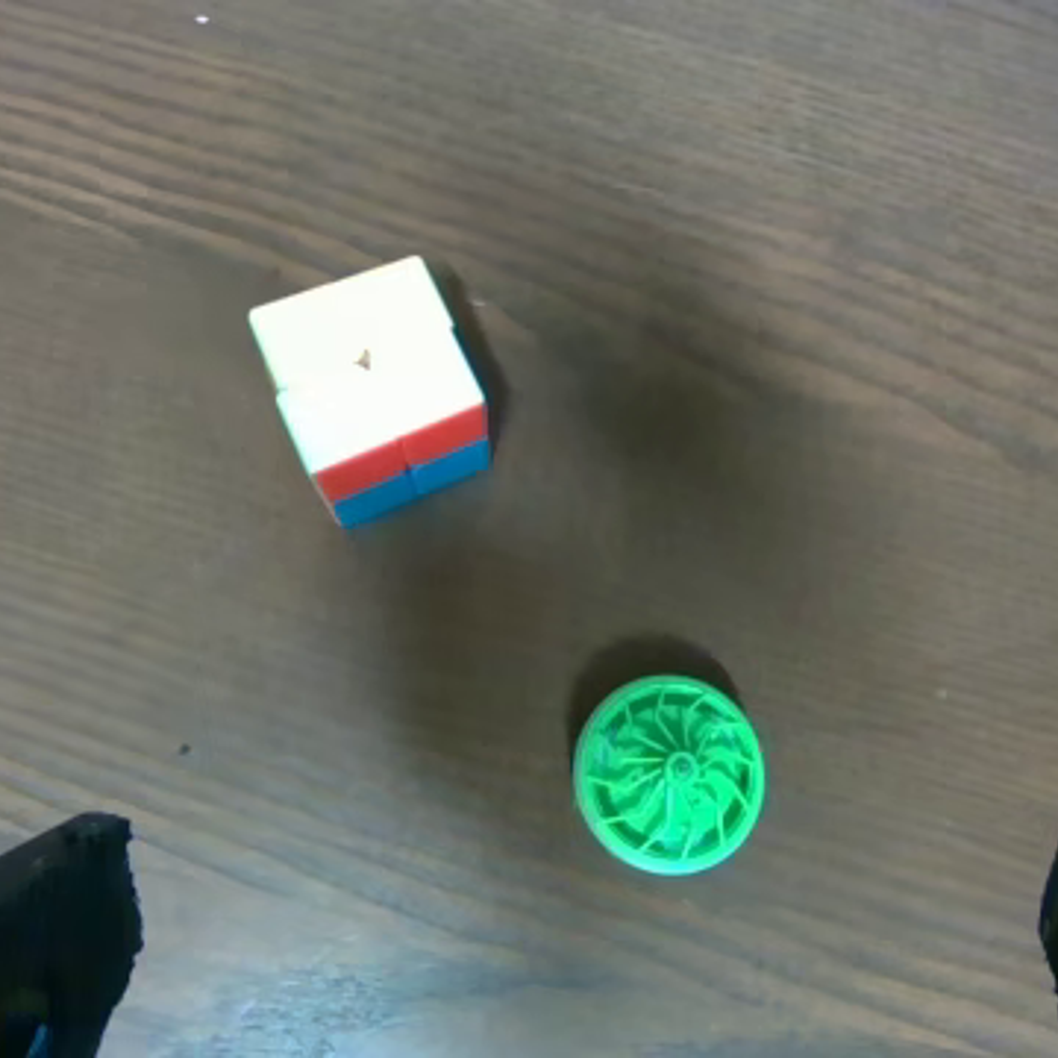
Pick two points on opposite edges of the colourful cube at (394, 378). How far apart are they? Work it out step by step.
True size ≈ 4.9 cm
Endpoints: (285, 425), (461, 351)
Size in the image = sqrt((461 - 285)^2 + (425 - 351)^2) = 191 px
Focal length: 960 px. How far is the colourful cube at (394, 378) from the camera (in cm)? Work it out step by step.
Distance = focal length * true size / size in the image = 960 * 4.9 / 191 = 24.6 cm
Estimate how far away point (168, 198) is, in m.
0.32
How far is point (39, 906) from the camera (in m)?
0.08
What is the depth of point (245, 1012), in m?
0.25
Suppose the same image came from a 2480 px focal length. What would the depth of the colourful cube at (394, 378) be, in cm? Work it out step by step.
Distance = focal length * true size / size in the image = 2480 * 4.9 / 191 = 63.6 cm
